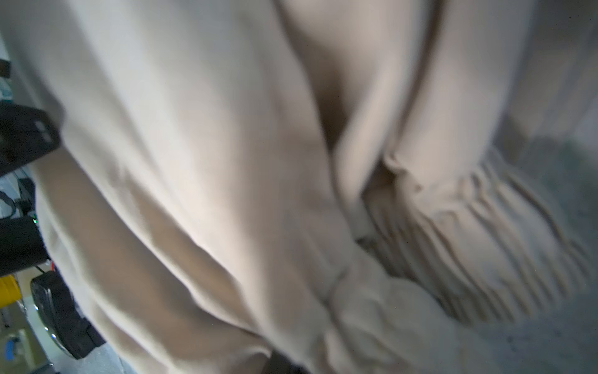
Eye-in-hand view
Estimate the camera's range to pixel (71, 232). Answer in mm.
95 mm
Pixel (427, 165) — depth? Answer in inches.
2.3 in
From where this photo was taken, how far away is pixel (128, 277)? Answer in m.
0.099 m
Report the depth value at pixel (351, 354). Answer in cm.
6.9 cm
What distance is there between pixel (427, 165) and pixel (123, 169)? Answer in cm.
10.3 cm
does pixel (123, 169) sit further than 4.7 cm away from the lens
yes
